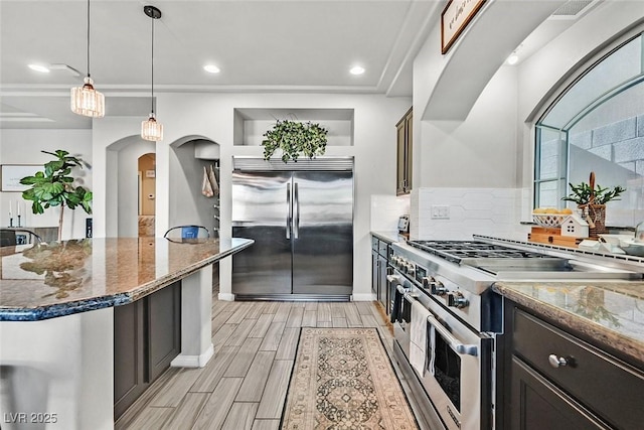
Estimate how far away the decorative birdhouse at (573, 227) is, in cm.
201.6
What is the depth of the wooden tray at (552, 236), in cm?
217.4
